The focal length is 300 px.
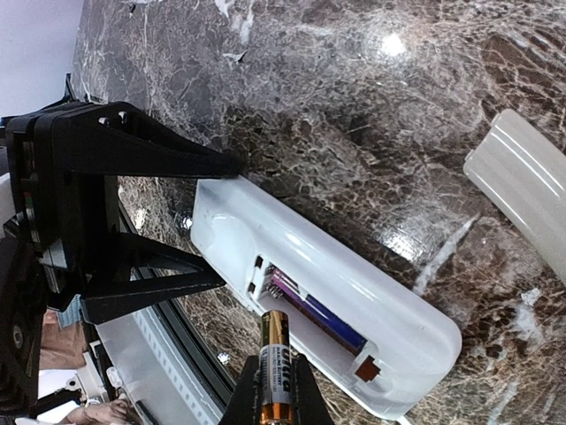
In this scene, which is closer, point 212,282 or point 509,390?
point 509,390

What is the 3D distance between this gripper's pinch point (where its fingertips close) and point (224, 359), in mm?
116

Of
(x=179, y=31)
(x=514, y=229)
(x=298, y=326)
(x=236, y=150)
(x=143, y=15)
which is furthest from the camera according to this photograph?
(x=143, y=15)

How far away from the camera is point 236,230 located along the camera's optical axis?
0.120 m

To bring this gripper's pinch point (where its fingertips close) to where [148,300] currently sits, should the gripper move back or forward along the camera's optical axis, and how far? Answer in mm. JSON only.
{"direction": "forward", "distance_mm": 44}

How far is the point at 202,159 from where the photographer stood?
122mm

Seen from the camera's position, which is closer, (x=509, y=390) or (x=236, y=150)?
(x=509, y=390)

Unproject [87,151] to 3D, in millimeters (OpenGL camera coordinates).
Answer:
(-70, 23, -96)

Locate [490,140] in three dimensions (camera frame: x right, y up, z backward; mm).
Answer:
(59, 20, -67)

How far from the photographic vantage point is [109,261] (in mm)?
147

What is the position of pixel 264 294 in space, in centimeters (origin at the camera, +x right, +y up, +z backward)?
(-0.4, -3.2, -11.8)

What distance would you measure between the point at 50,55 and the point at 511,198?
0.680 m

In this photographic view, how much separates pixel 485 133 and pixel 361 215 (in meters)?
0.051

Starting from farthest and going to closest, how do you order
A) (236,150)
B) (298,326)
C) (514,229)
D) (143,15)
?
(143,15) > (236,150) > (298,326) > (514,229)

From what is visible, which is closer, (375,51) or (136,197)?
(375,51)

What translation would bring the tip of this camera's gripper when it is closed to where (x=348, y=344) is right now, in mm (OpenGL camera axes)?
(25, 6, -3)

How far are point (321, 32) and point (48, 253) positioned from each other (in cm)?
14.8

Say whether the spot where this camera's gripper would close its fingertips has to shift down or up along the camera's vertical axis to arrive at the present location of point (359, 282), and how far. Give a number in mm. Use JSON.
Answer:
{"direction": "up", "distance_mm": 30}

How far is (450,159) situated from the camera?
0.259 ft

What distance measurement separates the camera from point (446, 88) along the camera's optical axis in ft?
0.246

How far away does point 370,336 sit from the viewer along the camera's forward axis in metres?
0.087

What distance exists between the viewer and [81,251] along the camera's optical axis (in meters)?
0.128

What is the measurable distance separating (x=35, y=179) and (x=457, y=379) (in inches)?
7.04

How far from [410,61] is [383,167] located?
0.036 meters

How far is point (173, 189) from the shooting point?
19.5 cm

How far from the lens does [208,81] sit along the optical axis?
0.151m

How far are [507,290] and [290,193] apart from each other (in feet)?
0.293
